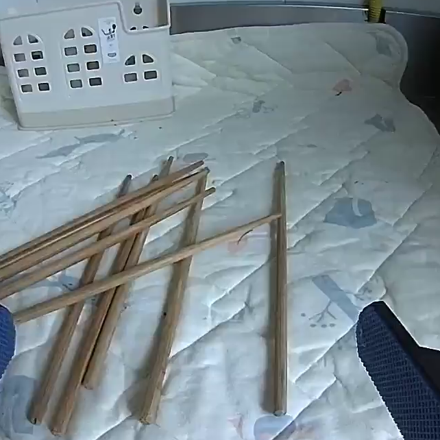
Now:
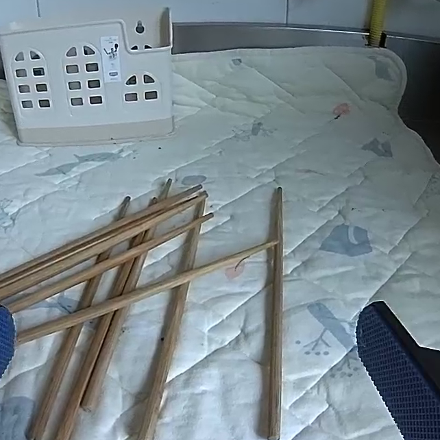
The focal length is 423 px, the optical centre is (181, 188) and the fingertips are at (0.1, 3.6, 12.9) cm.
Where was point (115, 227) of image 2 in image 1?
[116, 204]
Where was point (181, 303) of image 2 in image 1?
[183, 277]
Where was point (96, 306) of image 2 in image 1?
[98, 283]
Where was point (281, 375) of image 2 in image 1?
[287, 349]
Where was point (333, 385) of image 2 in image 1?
[340, 358]
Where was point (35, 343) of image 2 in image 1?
[36, 322]
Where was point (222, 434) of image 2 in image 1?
[226, 410]
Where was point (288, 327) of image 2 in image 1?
[292, 300]
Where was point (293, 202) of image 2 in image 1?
[296, 176]
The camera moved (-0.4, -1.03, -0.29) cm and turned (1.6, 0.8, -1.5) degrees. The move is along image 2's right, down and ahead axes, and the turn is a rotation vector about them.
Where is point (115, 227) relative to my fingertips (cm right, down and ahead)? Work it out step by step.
Match in image 1: (116, 204)
Lens distortion: small
With the camera's turn undone = (116, 204) rotated by (-1.6, -0.8, 1.5) degrees = (109, 214)
Disparity in y = 214 - 227 = -13 px
Pixels from centre = 214 - 188 = 26 px
Depth = (focal length × move down - pixels from centre × move ahead) / disparity = (423 × (-1.03) - 26 × (-0.29)) / (-13) = (-435.69 - (-7.54)) / (-13) = -428.15 / (-13) = 32.9 cm
Right of the camera = (x - centre x) × depth / focal length = (115 - 181) × 32.9 / 423 = -5.1 cm
Down from the camera = (y - centre y) × depth / focal length = (227 - 188) × 32.9 / 423 = 3.0 cm
From the fingertips = (right, down, depth) - fingertips = (-5.1, 3.0, 32.9) - (0.1, 3.6, 12.9) = (-5.2, -0.6, 20.0) cm
Between the fingers? no
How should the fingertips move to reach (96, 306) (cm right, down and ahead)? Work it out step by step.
Match in image 1: (98, 283)
Lens distortion: too large to triangulate
Depth by eye ≈ 26.4 cm
Right of the camera ≈ -5.5 cm
Down from the camera ≈ 7.7 cm
From the fingertips = (right, down, depth) - fingertips = (-5.5, 7.7, 26.4) - (0.1, 3.6, 12.9) = (-5.6, 4.1, 13.5) cm
Between the fingers? no
